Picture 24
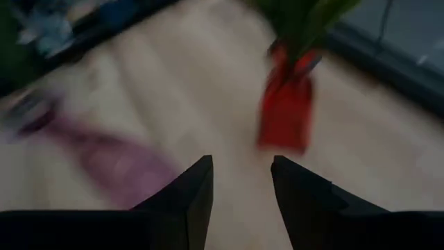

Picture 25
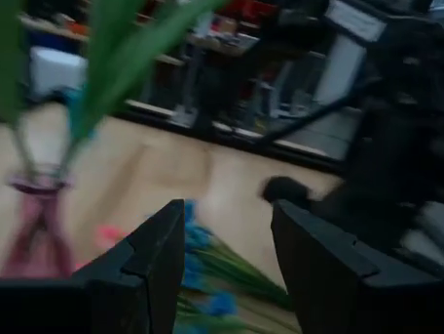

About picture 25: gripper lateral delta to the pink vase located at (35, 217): 0.107 metres left
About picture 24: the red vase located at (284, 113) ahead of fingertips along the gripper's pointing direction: 0.081 metres
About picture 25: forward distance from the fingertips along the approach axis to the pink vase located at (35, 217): 0.062 metres
